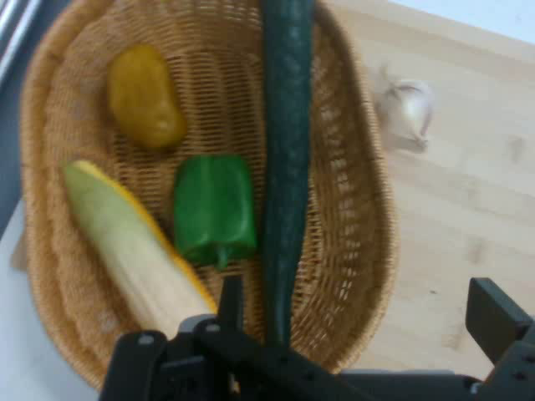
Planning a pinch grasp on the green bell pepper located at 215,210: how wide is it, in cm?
The green bell pepper located at 215,210: about 6 cm.
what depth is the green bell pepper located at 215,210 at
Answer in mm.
Looks like 368 mm.
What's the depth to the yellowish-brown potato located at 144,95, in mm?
Depth: 402 mm.
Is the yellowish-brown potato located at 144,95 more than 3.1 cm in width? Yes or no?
yes
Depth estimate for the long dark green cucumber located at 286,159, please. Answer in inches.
14 in, roughly.
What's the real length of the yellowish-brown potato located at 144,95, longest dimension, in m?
Probably 0.08 m.
